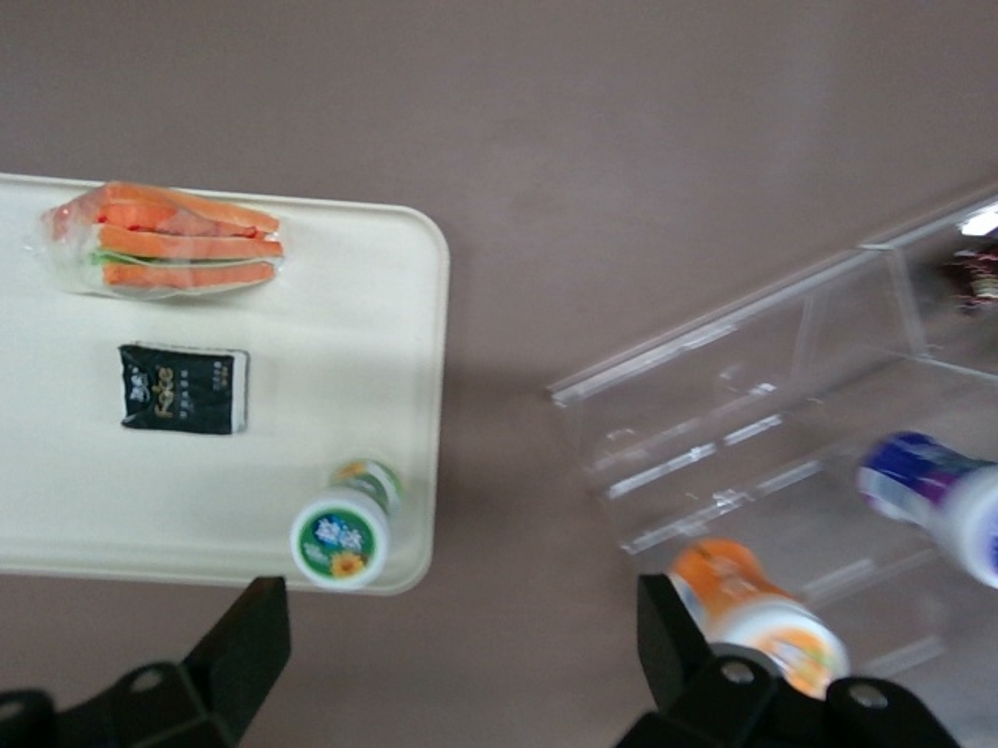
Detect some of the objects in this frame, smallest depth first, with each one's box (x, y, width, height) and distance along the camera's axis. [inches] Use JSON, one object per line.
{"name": "purple bottle white cap", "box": [858, 432, 140, 155], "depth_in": 11.7}
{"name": "orange capped bottle", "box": [669, 539, 179, 159], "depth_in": 11.9}
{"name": "wrapped sandwich", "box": [42, 182, 242, 117], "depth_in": 12.6}
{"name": "black seaweed packet", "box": [119, 344, 129, 91], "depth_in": 14.9}
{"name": "white tray", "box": [0, 175, 449, 419], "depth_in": 16.0}
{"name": "clear plastic organizer", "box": [552, 195, 446, 550], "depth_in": 16.7}

